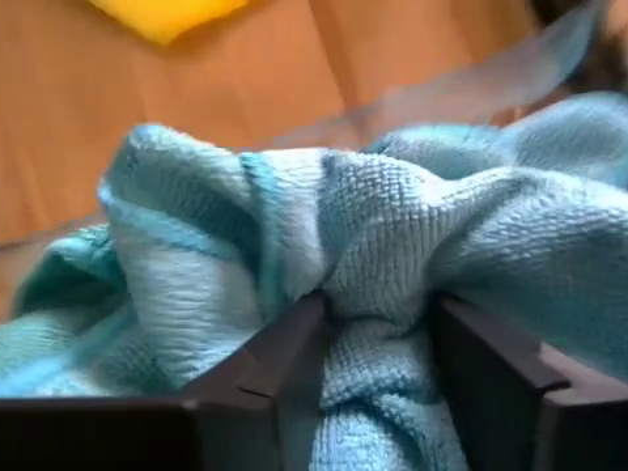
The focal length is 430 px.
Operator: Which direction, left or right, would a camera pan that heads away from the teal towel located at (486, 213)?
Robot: Left.
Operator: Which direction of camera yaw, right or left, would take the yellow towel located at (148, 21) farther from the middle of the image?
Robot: Right.
